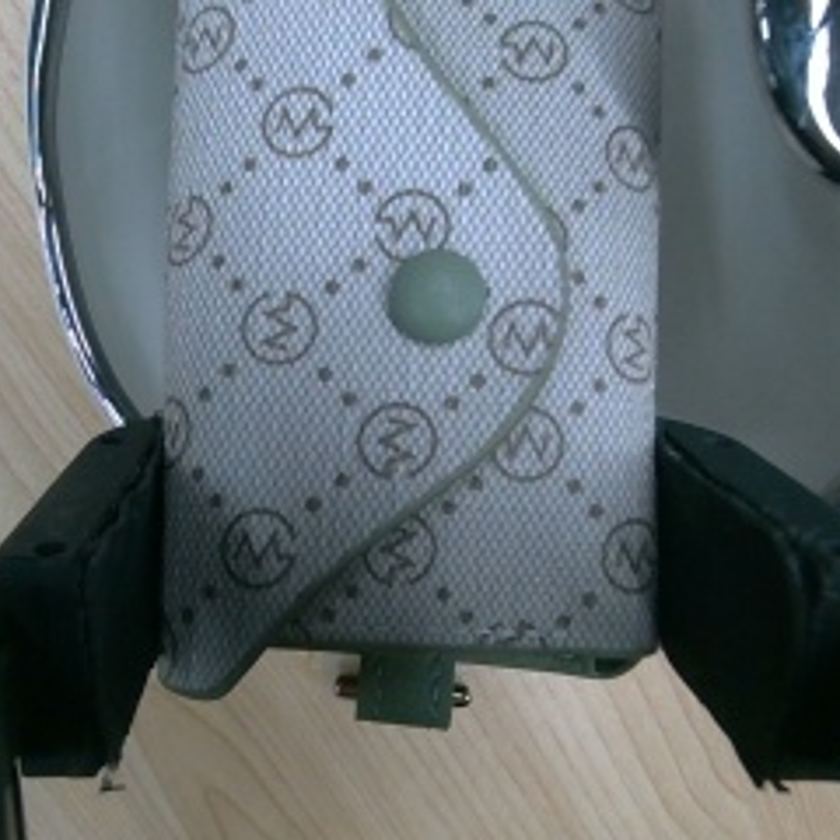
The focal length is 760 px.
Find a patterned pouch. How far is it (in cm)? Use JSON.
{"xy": [404, 334], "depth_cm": 8.5}
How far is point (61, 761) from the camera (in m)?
0.07
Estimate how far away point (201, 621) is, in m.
0.09
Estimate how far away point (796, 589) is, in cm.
6.7
